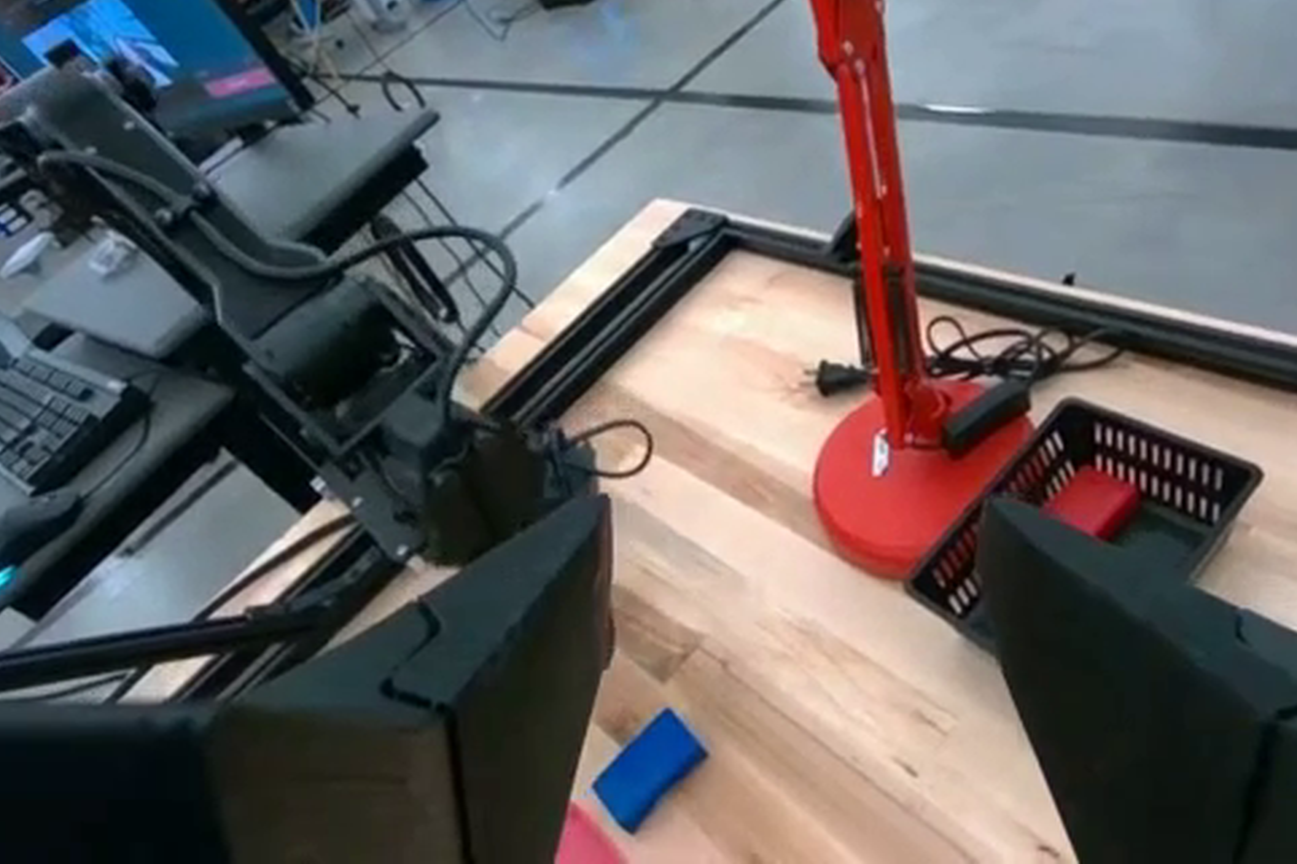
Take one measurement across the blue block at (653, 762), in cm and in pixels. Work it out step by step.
Physical span ≈ 6.2 cm
Opposite edges: (609, 811), (686, 728)
Apparent span = √((686 − 609)² + (811 − 728)²) = 113 px
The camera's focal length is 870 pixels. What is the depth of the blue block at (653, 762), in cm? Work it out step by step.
Distance from the camera = focal length × physical span / apparent span = 870 × 6.2 / 113 = 47.7 cm
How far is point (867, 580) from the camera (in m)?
0.542
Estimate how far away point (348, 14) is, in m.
6.347
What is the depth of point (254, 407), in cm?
101.8
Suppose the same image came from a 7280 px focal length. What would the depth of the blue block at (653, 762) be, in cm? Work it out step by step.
Distance from the camera = focal length × physical span / apparent span = 7280 × 6.2 / 113 = 399.4 cm
